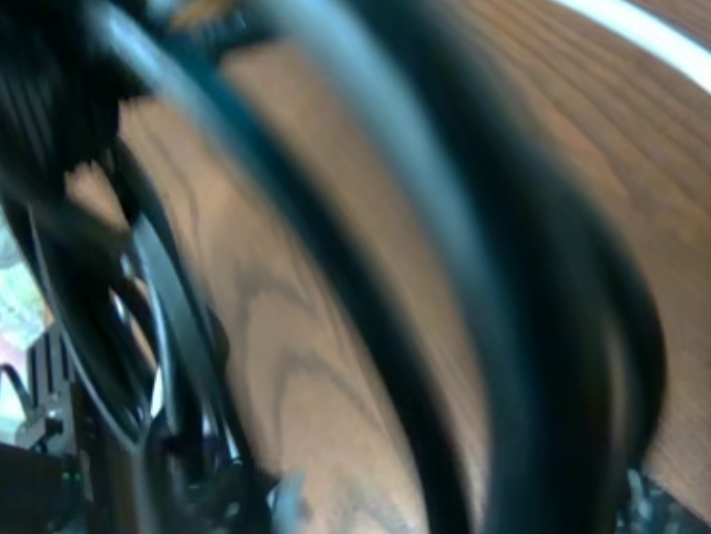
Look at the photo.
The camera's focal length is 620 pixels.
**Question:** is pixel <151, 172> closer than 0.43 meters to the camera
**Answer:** no

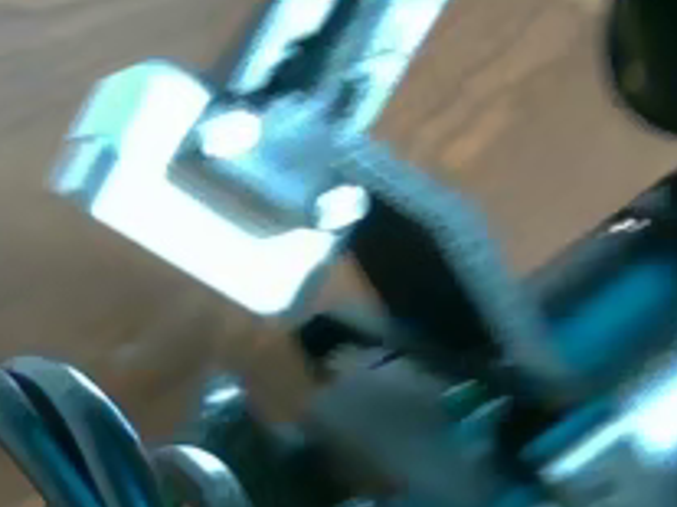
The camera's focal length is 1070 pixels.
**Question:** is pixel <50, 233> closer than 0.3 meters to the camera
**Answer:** no

